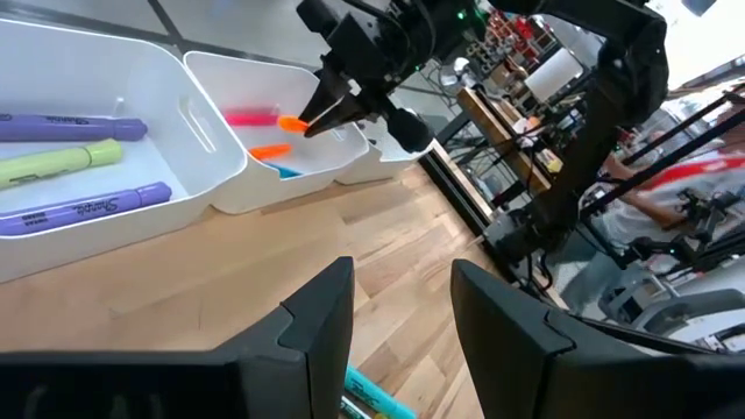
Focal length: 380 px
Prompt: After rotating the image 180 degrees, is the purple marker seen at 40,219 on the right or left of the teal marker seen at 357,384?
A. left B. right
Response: B

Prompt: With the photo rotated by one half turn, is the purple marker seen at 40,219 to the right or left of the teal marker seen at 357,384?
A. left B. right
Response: B

